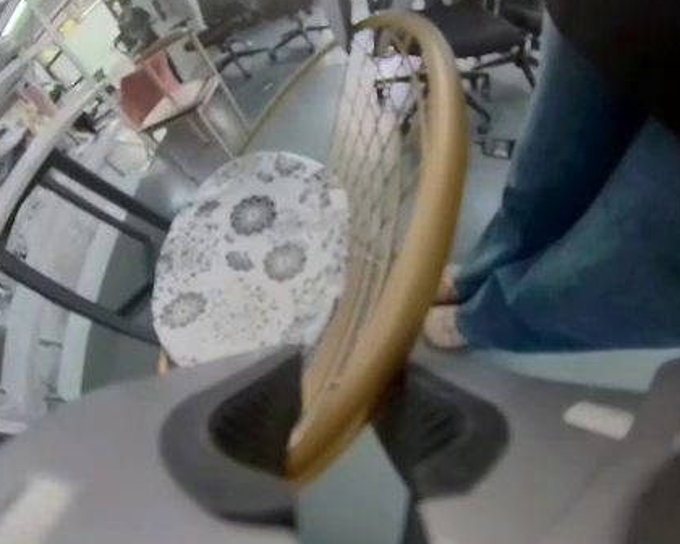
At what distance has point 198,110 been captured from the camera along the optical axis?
78.6cm

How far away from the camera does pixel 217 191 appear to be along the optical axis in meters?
0.437

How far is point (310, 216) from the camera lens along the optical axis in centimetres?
38.4

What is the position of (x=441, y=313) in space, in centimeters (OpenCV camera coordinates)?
(30.7, 13.2, 72.8)

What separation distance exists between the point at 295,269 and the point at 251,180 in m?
0.207

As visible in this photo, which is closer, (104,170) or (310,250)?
(310,250)

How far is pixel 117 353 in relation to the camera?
2.964ft

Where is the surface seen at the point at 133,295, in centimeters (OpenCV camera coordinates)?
(-93.5, 14.8, 92.1)

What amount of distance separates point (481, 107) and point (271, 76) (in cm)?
149.7

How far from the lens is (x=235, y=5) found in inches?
41.09

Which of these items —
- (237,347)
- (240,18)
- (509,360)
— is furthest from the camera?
(240,18)

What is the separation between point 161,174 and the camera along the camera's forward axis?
4.207ft

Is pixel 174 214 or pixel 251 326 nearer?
pixel 251 326

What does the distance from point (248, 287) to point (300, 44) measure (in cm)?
225.0

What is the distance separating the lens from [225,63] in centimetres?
146.3

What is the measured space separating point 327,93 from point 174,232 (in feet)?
4.206

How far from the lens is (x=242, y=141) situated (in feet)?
3.967

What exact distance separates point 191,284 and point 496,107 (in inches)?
56.16

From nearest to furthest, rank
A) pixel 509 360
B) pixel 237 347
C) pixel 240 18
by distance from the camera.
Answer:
pixel 237 347 < pixel 509 360 < pixel 240 18

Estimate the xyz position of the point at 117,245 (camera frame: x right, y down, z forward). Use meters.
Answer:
(-1.279, -0.096, 1.095)

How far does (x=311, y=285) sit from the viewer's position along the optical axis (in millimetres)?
348

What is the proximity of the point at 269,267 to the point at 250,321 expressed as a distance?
0.290 ft

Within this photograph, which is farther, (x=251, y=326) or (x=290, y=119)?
(x=290, y=119)
